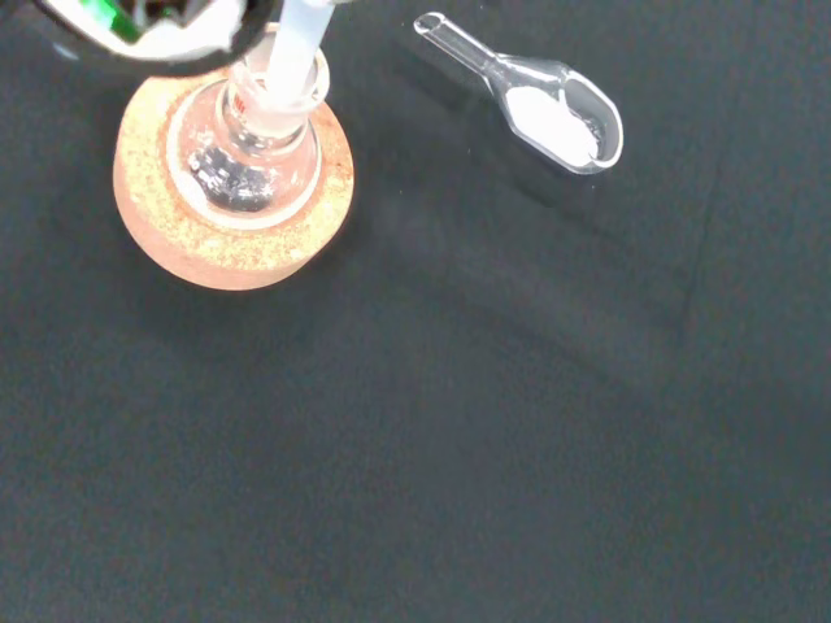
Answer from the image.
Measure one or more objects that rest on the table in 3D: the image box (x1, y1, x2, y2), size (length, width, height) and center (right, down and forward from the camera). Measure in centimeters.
1. glass weighing funnel: [414, 13, 623, 174], [10.6, 3.0, 2.4], [4.7, -9.7, 35.0] cm

